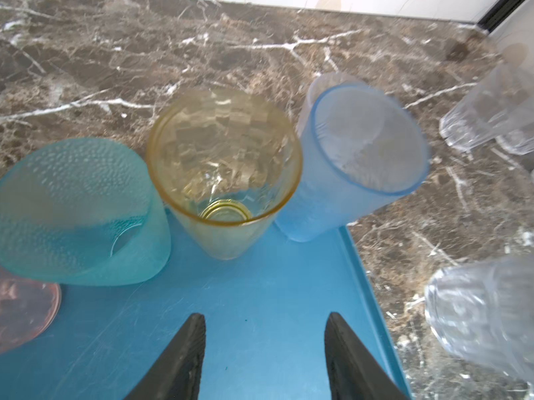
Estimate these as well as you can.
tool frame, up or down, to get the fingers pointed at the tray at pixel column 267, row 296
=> Move down.
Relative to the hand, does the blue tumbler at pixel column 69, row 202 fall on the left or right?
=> I'd say left.
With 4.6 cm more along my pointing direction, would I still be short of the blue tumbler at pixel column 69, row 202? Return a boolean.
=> True
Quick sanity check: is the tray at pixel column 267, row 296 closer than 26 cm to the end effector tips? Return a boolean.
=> True
